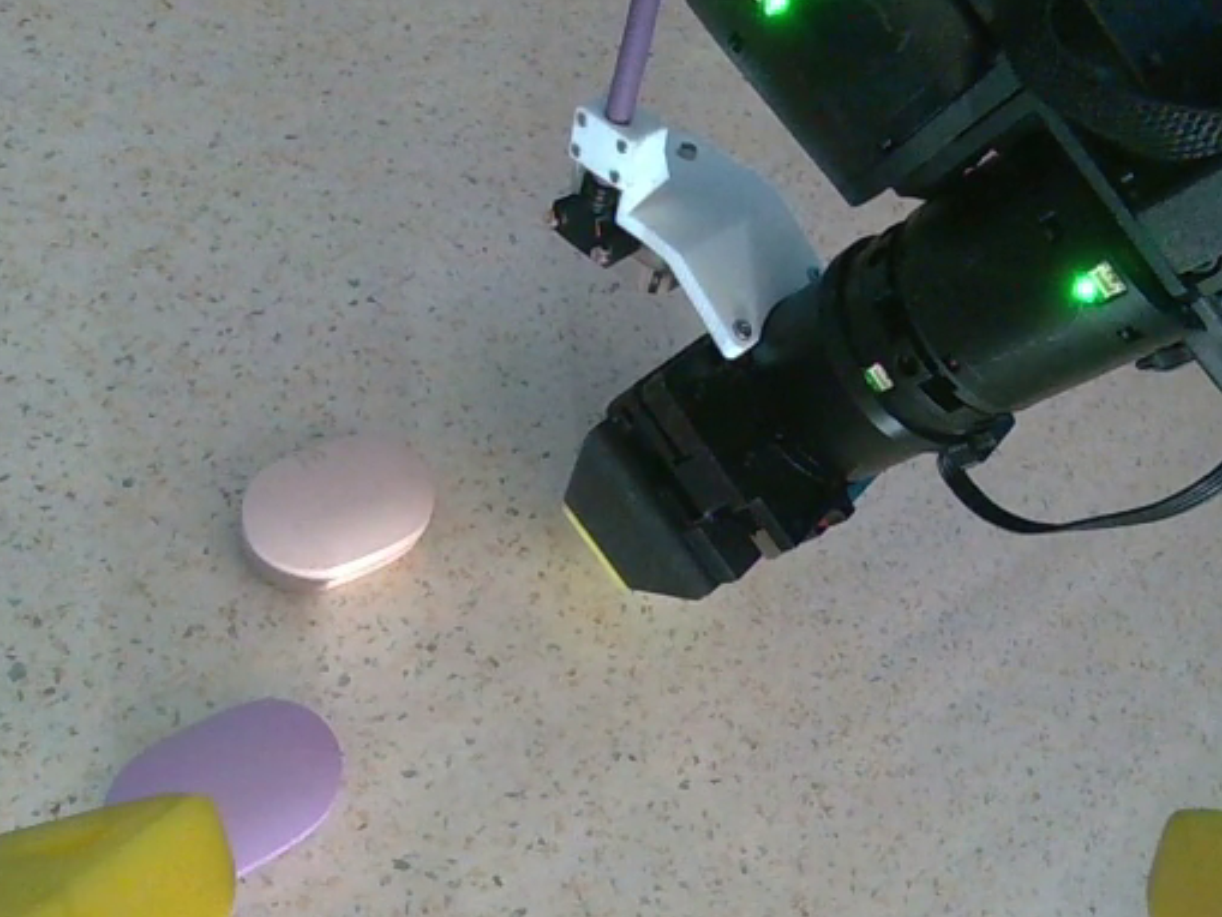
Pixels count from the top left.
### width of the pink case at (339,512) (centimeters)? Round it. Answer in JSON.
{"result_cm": 6}

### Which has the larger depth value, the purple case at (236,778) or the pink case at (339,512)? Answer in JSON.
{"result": "pink case"}

